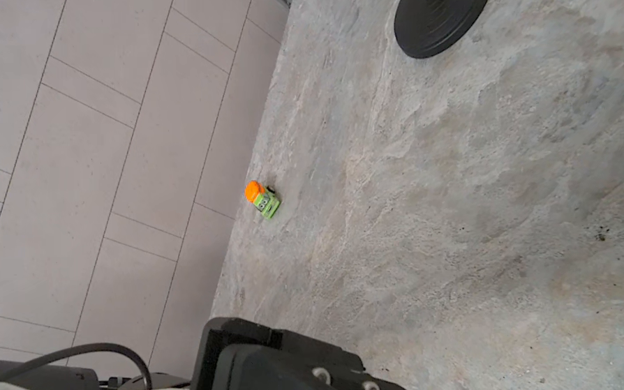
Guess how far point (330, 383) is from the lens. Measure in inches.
Depth: 5.1 in.
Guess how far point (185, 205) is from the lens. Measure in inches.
Depth: 30.4 in.
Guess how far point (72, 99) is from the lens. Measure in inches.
Depth: 26.5 in.
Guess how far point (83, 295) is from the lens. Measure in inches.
Depth: 26.1 in.
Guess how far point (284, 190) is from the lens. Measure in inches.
Depth: 26.7 in.
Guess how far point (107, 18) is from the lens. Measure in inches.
Depth: 28.0 in.
